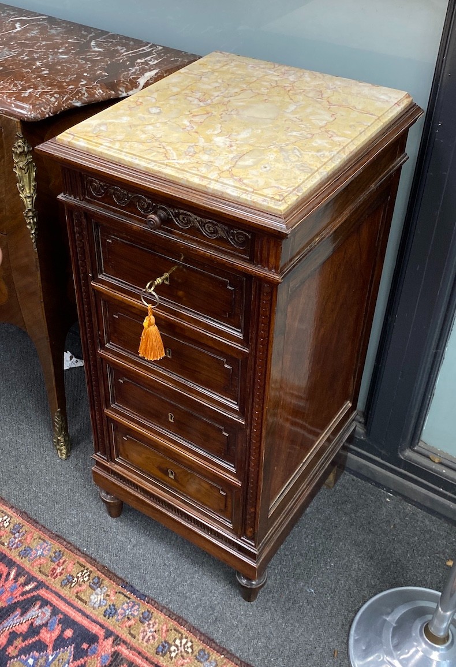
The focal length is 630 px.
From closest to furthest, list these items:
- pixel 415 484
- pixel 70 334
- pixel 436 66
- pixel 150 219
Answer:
pixel 150 219 → pixel 436 66 → pixel 415 484 → pixel 70 334

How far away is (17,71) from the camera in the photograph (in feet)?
3.62

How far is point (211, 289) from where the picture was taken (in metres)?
0.85

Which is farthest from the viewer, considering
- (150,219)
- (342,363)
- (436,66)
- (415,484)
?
(415,484)

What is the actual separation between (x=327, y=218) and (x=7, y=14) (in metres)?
0.96

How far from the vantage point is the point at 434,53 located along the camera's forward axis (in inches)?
39.5

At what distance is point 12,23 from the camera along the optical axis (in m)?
1.30

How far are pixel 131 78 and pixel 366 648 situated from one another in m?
1.11

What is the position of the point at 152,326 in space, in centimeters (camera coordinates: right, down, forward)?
(-11, -1, 88)

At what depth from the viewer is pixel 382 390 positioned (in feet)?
4.43

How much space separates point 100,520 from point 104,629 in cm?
25

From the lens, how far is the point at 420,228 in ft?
3.67

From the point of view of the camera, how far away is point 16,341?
186 centimetres

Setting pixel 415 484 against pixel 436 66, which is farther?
pixel 415 484

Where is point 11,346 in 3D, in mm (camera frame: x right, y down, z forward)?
(-635, 37, 1841)

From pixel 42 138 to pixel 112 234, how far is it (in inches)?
11.2

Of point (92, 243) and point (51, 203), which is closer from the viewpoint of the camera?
point (92, 243)

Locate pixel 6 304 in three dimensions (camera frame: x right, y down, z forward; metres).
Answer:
(-0.47, -0.06, 1.33)

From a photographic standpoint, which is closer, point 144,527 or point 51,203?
point 51,203

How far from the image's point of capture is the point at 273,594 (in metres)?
1.25

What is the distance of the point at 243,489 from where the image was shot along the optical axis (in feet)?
3.42

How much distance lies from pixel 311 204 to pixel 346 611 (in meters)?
0.85

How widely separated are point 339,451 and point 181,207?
768mm
